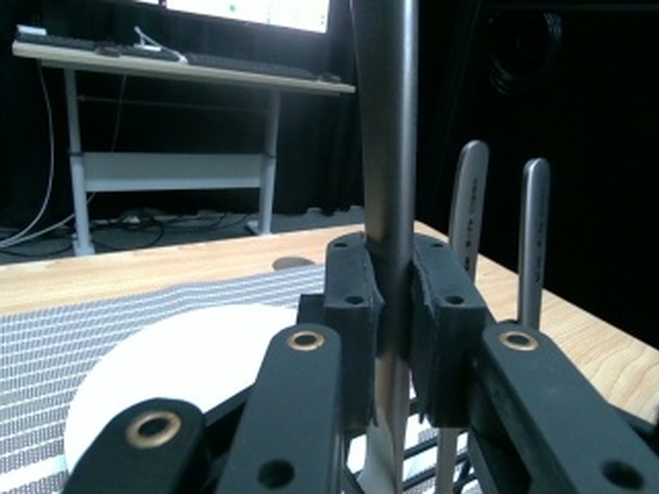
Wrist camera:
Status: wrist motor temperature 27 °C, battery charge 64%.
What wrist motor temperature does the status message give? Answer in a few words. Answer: 27 °C
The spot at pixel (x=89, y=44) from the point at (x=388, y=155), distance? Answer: 1.59 m
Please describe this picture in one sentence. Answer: A black gripper is at work over a wooden table with a striped placemat, a round white plate and upright metal utensils, with a desk and dark curtains behind.
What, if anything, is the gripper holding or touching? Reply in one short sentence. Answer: It is holding an upright, shiny metal utensil handle.
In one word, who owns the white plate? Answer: Unknown
